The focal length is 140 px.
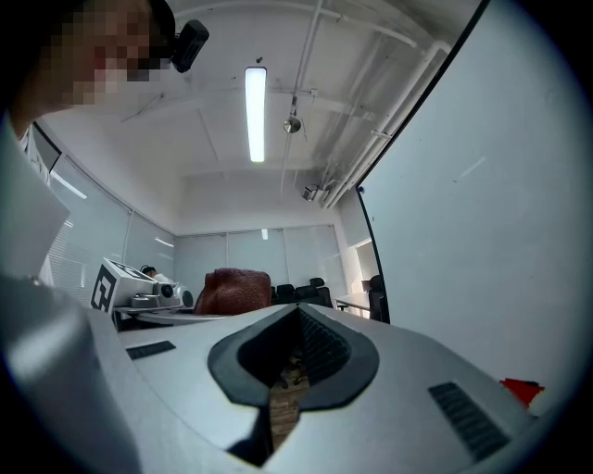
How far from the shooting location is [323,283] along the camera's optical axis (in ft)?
8.820

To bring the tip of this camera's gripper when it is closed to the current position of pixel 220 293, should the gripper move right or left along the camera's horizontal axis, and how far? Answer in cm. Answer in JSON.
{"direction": "left", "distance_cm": 7.3}

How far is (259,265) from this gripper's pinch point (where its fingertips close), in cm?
269.4

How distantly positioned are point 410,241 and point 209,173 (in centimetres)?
386.2

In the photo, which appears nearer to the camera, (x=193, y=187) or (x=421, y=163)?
(x=421, y=163)

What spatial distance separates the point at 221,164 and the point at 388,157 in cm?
315.4

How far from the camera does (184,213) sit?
8.612ft

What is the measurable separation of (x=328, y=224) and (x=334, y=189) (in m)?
0.810

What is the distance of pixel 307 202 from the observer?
321.2 centimetres

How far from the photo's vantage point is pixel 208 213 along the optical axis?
8.924 ft

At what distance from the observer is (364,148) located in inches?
65.19

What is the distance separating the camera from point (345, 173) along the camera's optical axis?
87.68 inches

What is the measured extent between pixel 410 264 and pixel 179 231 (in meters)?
3.619

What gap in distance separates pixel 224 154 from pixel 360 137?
262.3cm

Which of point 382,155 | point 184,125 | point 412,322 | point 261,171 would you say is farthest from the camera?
point 261,171

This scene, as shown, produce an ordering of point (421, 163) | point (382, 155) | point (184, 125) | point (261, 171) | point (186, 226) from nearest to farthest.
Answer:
point (421, 163) < point (382, 155) < point (184, 125) < point (186, 226) < point (261, 171)

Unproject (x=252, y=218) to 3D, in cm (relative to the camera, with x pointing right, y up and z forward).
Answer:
(-95.3, 37.5, 287.2)

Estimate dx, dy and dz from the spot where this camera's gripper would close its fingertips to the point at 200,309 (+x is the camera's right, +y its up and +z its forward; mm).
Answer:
(-101, -29, 20)

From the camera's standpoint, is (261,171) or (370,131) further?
(261,171)

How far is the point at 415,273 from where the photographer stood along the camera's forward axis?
0.391 m

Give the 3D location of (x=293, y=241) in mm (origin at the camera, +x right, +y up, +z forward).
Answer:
(-91, -113, 2903)

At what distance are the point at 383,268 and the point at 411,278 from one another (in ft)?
0.509

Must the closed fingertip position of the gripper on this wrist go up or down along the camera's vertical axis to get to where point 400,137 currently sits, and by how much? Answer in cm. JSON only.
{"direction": "up", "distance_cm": 39.7}

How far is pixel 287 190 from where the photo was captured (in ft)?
10.485

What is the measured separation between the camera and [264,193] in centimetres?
307.6

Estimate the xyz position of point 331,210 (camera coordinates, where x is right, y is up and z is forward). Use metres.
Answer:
(0.802, 0.600, 3.262)

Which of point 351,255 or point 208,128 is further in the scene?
point 351,255
